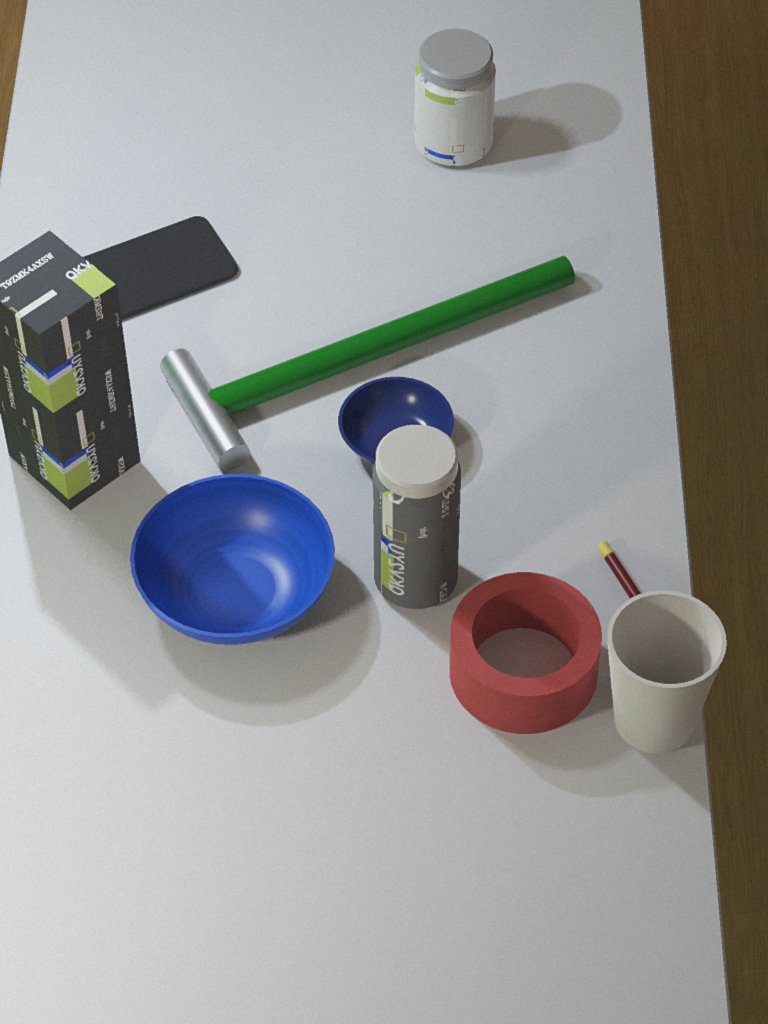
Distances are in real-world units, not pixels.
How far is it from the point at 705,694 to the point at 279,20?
833 millimetres

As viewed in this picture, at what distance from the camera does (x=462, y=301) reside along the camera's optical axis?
188.5 cm

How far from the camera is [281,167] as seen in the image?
2.016m

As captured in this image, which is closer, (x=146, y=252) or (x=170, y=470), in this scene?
(x=170, y=470)

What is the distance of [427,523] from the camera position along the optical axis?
5.398 ft

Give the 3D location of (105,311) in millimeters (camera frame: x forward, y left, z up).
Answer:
(1672, 196, 141)

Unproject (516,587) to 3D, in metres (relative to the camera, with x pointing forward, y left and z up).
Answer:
(1.683, -0.094, -0.053)

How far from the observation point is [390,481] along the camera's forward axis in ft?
5.322

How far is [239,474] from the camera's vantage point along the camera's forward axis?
1.750m

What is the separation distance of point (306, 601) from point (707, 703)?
995mm

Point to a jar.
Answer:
[454,97]

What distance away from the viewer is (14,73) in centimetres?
324.5

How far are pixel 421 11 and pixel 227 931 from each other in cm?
93.4

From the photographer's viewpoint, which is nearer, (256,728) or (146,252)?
(256,728)

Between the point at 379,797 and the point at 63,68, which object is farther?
the point at 63,68

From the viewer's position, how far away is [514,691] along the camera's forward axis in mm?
1629

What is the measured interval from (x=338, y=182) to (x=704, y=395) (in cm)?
98.5

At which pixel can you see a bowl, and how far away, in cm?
[390, 412], 184.0 cm

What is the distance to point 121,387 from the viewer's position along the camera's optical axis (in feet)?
5.712
